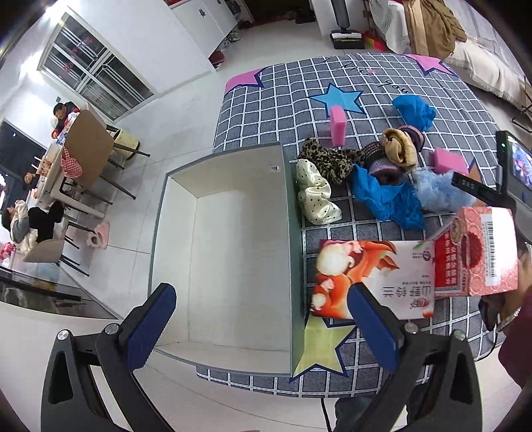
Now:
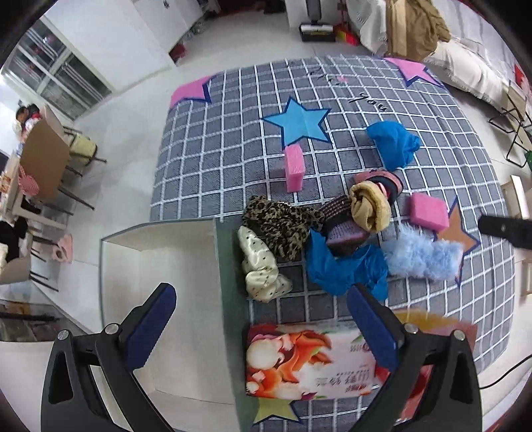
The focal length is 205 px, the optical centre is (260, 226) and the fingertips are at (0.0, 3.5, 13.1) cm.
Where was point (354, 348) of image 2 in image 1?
[416, 255]
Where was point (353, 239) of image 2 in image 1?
[389, 170]
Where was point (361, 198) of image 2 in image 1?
[391, 139]
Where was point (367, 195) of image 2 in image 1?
[395, 136]
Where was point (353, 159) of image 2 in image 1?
[384, 124]
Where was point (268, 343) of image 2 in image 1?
[339, 246]
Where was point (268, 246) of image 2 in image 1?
[322, 173]
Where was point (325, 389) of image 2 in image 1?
[392, 301]
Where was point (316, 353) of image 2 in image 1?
[384, 257]
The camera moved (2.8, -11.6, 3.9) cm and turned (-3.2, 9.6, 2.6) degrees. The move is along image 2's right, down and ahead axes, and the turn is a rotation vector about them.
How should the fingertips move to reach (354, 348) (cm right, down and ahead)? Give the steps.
In image 1: (416, 255)
Lens distortion: too large to triangulate
Depth ≈ 17.4 cm
Right of the camera ≈ 10.1 cm
Down from the camera ≈ 13.0 cm
Offset = (right, down, depth) − fingertips = (10.1, 13.0, 17.4) − (0.0, 3.5, 13.1) = (10.1, 9.5, 4.3) cm
Would the fingertips close on that exact spot? no
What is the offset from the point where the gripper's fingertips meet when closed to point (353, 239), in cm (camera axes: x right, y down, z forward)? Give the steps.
In image 1: (389, 170)
Lens distortion: too large to triangulate
Depth ≈ 22.3 cm
Right of the camera ≈ 10.9 cm
Down from the camera ≈ 1.5 cm
Offset = (right, down, depth) − fingertips = (10.9, 1.5, 22.3) − (0.0, 3.5, 13.1) = (10.9, -2.0, 9.2) cm
Would the fingertips close on that exact spot? no
